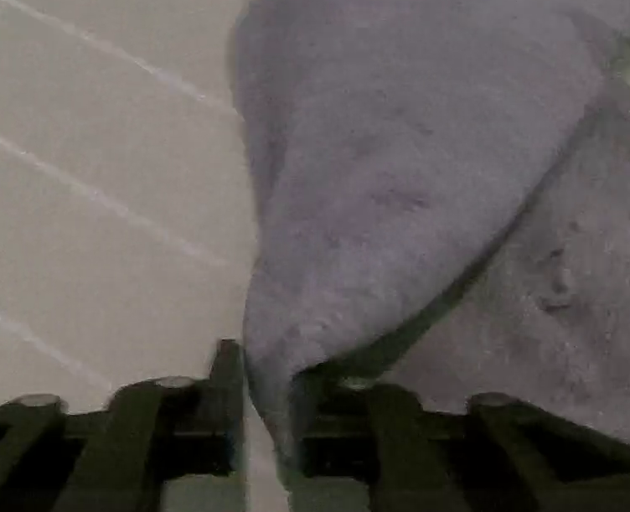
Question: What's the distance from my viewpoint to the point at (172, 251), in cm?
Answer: 17.6 centimeters.

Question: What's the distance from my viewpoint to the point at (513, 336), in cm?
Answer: 17.3 centimeters.

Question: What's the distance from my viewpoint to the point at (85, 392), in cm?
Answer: 16.0 centimeters.

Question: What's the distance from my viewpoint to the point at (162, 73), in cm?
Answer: 19.2 centimeters.

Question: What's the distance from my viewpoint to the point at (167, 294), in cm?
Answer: 17.2 centimeters.

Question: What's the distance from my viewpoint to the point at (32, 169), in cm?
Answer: 17.6 centimeters.

